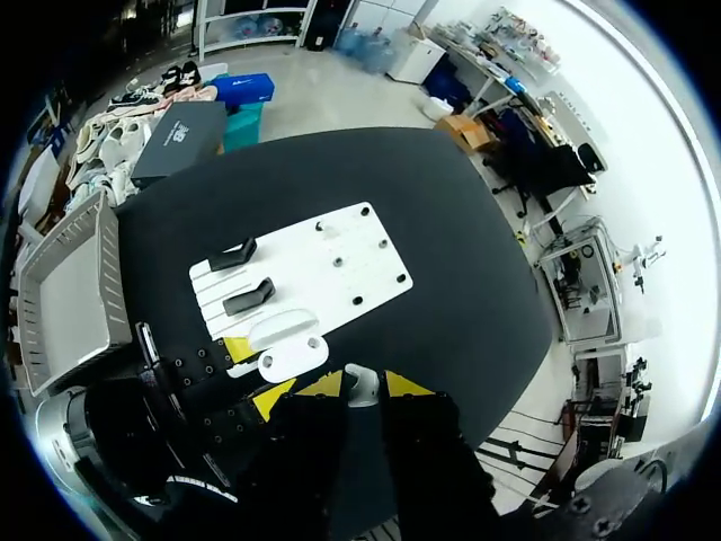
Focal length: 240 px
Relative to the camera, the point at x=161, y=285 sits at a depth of 9.6 in.
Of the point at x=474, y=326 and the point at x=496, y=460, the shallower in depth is the point at x=474, y=326.
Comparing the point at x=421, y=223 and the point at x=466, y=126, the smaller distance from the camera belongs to the point at x=421, y=223.
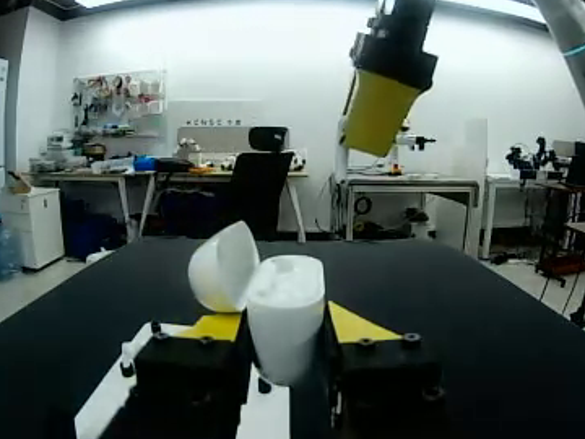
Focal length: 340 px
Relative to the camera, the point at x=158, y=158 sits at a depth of 110.2 in.
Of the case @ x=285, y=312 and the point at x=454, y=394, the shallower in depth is the case @ x=285, y=312.
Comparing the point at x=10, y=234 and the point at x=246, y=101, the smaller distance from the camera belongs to the point at x=10, y=234.
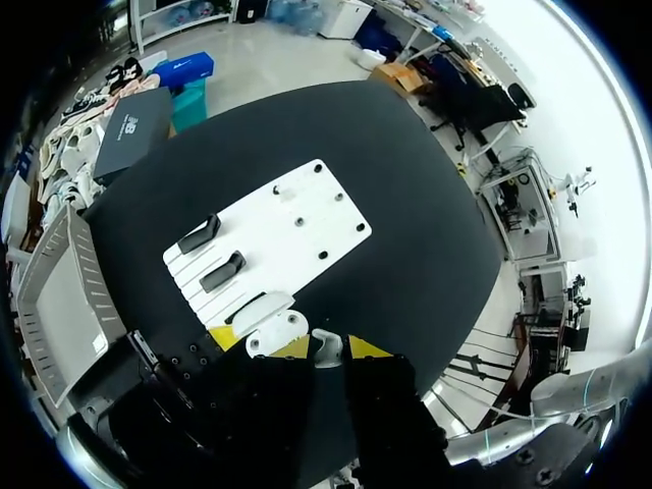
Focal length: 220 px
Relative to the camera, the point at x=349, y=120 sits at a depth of 15.5 in.
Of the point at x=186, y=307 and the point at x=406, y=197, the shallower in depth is the point at x=186, y=307.
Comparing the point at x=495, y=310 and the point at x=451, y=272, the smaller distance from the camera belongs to the point at x=451, y=272.
